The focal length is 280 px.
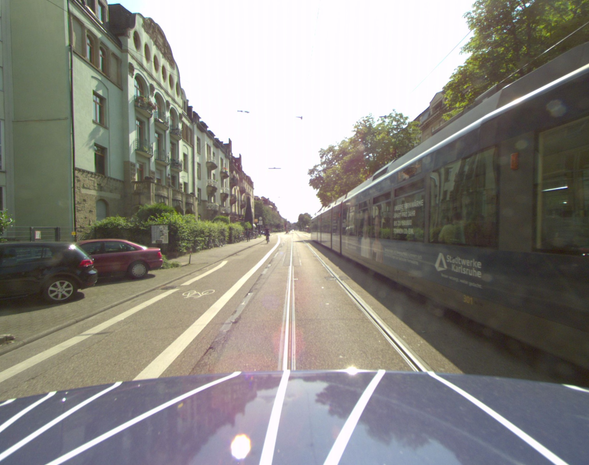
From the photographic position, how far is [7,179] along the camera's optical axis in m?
15.2

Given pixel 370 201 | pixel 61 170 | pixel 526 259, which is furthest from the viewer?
pixel 61 170

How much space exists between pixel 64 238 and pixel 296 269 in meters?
13.7

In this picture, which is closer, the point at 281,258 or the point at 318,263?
the point at 318,263

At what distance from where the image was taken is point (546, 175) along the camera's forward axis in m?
2.75

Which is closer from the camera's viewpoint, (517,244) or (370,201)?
(517,244)

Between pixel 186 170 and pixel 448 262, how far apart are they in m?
34.0

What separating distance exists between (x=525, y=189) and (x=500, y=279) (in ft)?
3.34

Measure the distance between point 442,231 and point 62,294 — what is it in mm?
8098

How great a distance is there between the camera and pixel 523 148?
2953 mm

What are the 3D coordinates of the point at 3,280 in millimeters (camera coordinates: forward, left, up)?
(5643, 6042, -1001)

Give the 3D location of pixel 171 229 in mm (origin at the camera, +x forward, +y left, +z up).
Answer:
(15780, 7034, 182)

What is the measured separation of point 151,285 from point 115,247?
2398 mm

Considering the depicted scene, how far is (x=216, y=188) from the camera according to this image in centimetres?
4187

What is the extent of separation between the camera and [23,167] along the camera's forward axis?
15458 millimetres

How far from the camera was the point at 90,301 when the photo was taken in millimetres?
7033

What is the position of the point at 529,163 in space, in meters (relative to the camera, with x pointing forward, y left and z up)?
(2.83, -2.31, 0.68)

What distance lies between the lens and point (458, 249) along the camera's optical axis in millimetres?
3999

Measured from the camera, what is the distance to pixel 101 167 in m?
19.0

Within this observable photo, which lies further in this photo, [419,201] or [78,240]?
[78,240]

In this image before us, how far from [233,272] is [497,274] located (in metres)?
9.72

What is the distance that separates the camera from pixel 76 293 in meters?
6.56

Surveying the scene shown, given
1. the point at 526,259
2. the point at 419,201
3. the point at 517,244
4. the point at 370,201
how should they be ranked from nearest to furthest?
the point at 526,259, the point at 517,244, the point at 419,201, the point at 370,201
